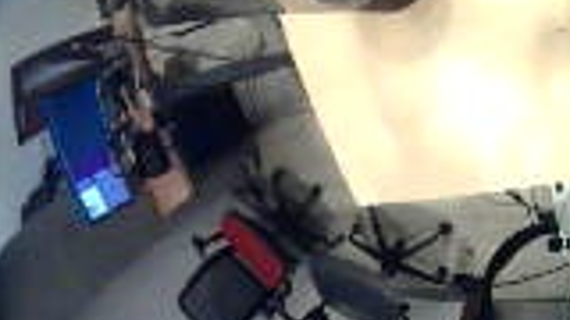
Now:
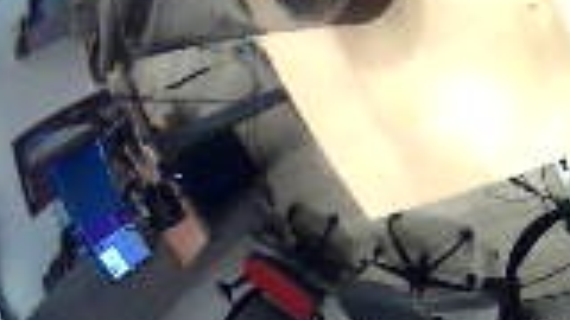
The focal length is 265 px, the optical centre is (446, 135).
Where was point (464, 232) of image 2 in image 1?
[444, 225]
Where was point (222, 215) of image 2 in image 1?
[207, 170]
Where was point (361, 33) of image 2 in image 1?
[382, 21]
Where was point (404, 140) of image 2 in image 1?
[405, 134]
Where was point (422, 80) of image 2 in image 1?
[434, 78]
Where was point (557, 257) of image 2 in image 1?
[531, 265]
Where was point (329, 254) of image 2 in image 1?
[306, 223]
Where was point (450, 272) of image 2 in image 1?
[424, 262]
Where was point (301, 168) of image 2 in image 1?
[293, 136]
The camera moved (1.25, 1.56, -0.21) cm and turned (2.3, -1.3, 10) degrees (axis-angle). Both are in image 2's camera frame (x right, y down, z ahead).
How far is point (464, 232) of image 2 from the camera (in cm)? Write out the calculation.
In image 1: (444, 225)
Lens distortion: small
Without the rotation = (444, 225) rotated by (-2.3, 1.3, -10) degrees = (467, 235)
Shift in x = 467 - 464 = 3 px, too small to triangulate
Estimated depth ≈ 138.6 cm
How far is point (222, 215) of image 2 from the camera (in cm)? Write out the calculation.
In image 1: (207, 170)
Lens distortion: too large to triangulate
Estimated depth ≈ 145.2 cm
